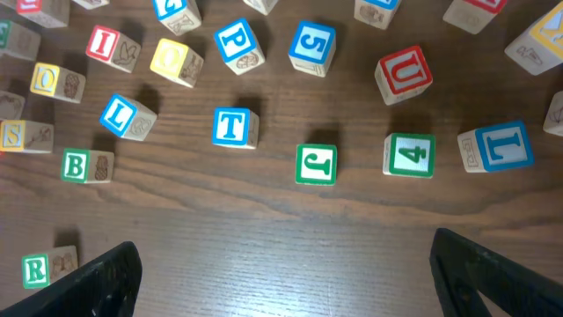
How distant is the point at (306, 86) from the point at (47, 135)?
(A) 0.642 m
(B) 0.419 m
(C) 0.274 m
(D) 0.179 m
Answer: C
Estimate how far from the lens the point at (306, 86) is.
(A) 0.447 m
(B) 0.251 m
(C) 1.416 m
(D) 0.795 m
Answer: B
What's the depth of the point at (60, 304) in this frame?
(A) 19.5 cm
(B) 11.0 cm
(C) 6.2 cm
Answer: C
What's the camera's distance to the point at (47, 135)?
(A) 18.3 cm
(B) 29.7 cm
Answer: B
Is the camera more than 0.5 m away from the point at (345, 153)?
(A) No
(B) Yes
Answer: A
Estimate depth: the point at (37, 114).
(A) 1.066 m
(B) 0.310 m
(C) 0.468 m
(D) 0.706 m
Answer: B
